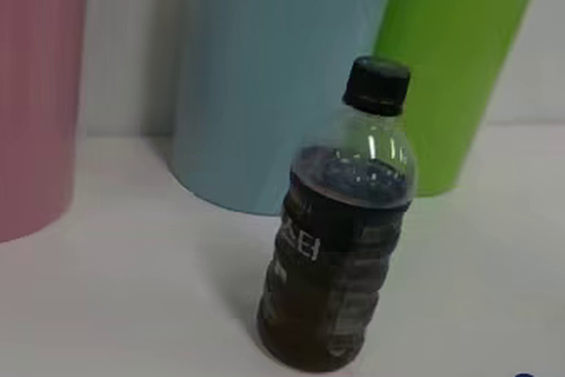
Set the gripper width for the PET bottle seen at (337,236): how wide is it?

6.5 cm.

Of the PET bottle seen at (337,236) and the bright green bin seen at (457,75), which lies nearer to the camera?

The PET bottle.

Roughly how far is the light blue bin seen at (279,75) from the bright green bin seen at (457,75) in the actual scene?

17.7 cm.

